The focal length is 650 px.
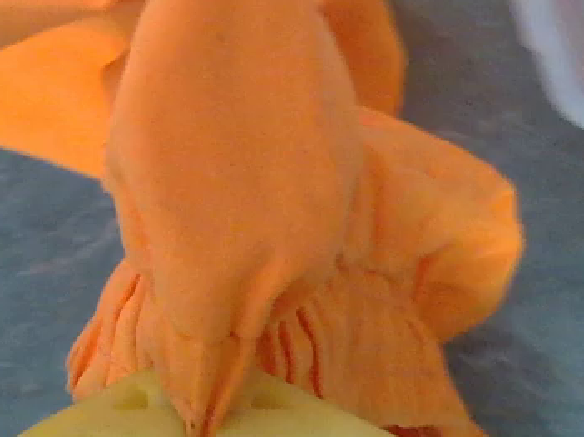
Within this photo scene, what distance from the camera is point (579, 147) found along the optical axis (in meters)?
0.423

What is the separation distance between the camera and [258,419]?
0.256 feet

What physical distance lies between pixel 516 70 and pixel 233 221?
0.425m

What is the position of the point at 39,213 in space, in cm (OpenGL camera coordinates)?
(-23.1, 0.4, -57.4)

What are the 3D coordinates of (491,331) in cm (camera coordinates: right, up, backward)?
(11.5, -6.5, -40.3)

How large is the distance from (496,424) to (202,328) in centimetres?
34.8

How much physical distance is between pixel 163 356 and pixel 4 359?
51.1 cm

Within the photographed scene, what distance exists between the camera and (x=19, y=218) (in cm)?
58.3

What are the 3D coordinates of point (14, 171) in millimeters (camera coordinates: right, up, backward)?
(-272, 45, -608)

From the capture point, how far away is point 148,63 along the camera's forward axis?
0.069 m

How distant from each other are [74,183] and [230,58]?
53.5cm

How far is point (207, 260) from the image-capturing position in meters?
0.074

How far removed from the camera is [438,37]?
1.603ft

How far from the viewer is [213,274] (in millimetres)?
75

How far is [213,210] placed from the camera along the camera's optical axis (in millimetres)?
74

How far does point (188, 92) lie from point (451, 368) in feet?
1.184

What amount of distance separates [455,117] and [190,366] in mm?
412

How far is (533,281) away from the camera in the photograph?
1.328 ft
